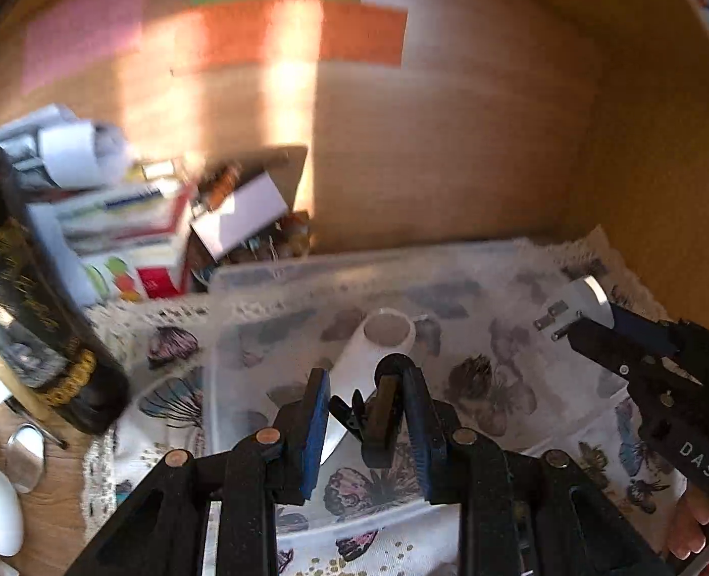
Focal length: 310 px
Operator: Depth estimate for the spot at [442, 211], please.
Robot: Approximately 35.9 cm.
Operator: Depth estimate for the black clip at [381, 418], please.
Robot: Approximately 10.1 cm.
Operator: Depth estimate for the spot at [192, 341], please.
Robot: Approximately 20.9 cm.
